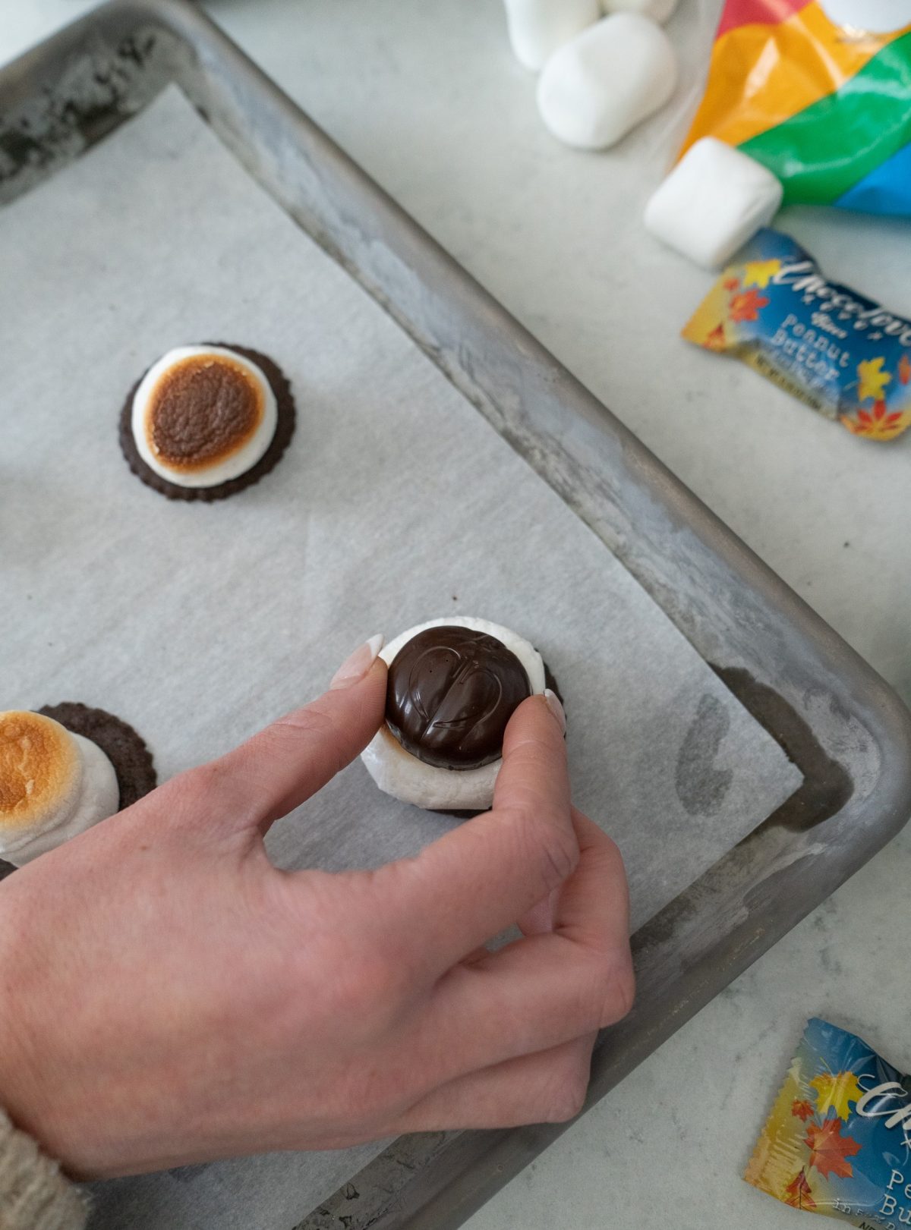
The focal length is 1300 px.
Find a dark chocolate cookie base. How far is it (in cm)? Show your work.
Location: (241, 479)
Endpoints: (137, 477), (293, 400)
Span in pixels = √((293 − 137)² + (477 − 400)²) = 174 px
Physical span ≈ 4.8 cm
Distance = focal length × physical span / span in pixels = 1300 × 4.8 / 174 = 35.9 cm
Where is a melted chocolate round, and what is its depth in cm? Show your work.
Location: (453, 696)
Endpoints: (426, 762), (480, 633)
Span in pixels = √((480 − 426)² + (762 − 633)²) = 140 px
Physical span ≈ 3.4 cm
Distance = focal length × physical span / span in pixels = 1300 × 3.4 / 140 = 31.6 cm
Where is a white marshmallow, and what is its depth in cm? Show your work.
Location: (435, 778)
Endpoints: (410, 802), (499, 625)
Span in pixels = √((499 − 410)² + (802 − 625)²) = 198 px
Physical span ≈ 4.9 cm
Distance = focal length × physical span / span in pixels = 1300 × 4.9 / 198 = 32.2 cm
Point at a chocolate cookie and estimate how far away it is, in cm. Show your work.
Location: (208, 426)
Endpoints: (130, 465), (289, 386)
Span in pixels = √((289 − 130)² + (465 − 386)²) = 178 px
Physical span ≈ 4.8 cm
Distance = focal length × physical span / span in pixels = 1300 × 4.8 / 178 = 35.1 cm
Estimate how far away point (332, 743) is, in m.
0.283
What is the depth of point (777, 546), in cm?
35.3
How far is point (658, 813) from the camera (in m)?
0.325
